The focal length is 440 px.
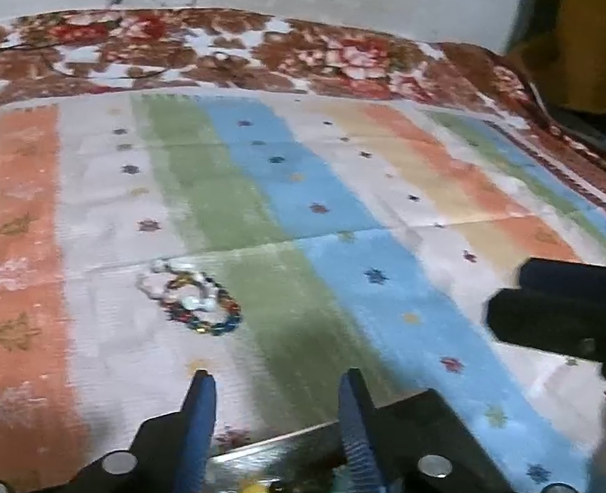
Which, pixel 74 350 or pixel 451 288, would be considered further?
pixel 451 288

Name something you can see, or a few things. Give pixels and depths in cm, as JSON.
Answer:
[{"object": "tray", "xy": [270, 445], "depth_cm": 18.6}]

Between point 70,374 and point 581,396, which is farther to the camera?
point 581,396

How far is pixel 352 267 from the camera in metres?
0.422

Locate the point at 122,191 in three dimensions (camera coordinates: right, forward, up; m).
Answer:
(-0.193, 0.440, 0.062)

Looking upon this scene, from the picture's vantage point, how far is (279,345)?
0.325 meters

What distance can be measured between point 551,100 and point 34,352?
1495mm

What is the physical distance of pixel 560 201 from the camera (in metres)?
0.725

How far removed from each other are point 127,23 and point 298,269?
84.0 cm

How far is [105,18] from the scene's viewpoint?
86.6 centimetres

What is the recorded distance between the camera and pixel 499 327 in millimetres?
133

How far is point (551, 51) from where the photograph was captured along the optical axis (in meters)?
1.225

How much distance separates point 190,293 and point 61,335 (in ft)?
0.364

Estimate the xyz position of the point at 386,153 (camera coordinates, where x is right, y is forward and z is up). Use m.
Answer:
(0.132, 0.670, 0.147)

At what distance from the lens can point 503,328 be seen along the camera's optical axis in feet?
0.432

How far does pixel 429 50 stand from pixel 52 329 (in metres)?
1.212

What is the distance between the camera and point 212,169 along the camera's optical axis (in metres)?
0.518

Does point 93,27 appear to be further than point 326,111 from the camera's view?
Yes
